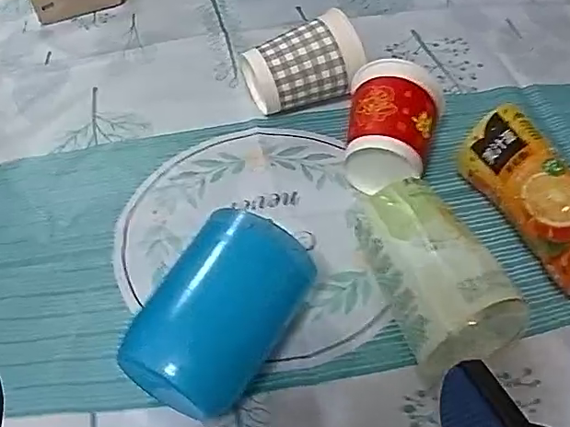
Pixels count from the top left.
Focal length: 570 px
> To drop the green bottle at (440, 272) out of the shot soonest, which way should the camera pan, left or right?
left
> Suppose this picture is shown in an ordinary, unmirrored preview. Does the green bottle at (440, 272) appear on the left or right side of the cup?
right
